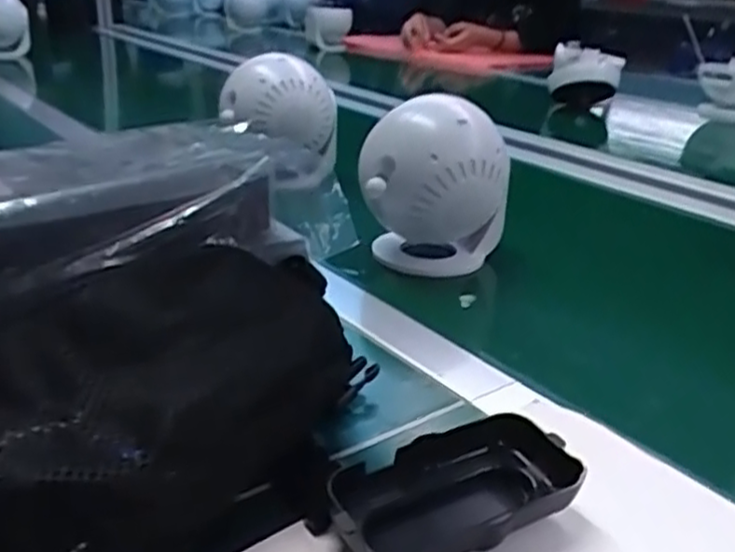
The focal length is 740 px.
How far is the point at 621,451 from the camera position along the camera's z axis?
361mm

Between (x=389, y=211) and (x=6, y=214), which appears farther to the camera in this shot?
(x=389, y=211)

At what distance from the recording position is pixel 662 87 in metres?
1.227

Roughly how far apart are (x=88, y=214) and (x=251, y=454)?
158 millimetres

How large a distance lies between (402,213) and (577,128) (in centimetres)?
74.4

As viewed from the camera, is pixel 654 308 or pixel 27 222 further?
pixel 654 308

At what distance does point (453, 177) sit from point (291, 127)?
229 mm

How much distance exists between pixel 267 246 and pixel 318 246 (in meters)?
0.036

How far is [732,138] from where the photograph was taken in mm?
1196

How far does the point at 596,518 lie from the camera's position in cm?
32.6

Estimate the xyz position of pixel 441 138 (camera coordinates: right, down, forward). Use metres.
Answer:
(0.054, -0.100, 0.542)

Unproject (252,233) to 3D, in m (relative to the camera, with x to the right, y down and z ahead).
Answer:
(-0.073, -0.027, 0.470)

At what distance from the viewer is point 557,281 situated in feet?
2.420

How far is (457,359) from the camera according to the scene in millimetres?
466

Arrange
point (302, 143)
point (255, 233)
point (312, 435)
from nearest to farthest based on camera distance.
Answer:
point (312, 435), point (255, 233), point (302, 143)

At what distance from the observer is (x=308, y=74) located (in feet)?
2.368

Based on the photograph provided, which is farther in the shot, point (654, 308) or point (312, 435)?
point (654, 308)

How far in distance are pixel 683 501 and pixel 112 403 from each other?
9.87 inches

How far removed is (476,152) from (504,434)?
26.4 centimetres

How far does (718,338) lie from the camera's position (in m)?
0.776

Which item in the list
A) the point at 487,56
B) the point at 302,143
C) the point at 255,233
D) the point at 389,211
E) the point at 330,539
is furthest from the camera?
the point at 487,56

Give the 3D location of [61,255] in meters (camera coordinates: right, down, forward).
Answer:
(-0.161, -0.011, 0.392)

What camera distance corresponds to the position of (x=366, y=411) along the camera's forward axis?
1.374ft
